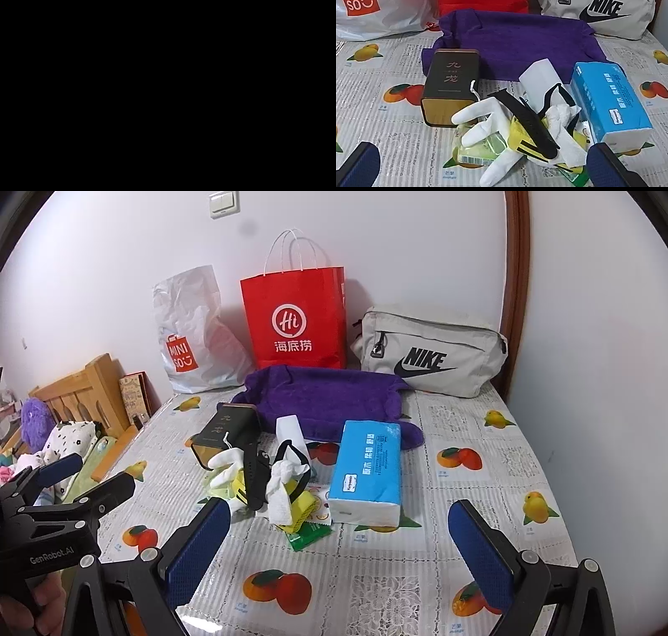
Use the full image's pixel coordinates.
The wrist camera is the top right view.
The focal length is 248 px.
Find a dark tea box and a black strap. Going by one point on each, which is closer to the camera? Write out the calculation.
Dark tea box: at (449, 85), depth ≈ 34.9 cm
Black strap: at (528, 124), depth ≈ 29.4 cm
Depths: 29.4 < 34.9
Closer: black strap
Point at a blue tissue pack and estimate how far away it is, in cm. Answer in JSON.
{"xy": [609, 102], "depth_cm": 33.0}
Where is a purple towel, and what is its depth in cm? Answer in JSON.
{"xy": [520, 39], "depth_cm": 55.8}
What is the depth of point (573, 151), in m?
0.27
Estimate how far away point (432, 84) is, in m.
0.35
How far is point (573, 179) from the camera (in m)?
0.29
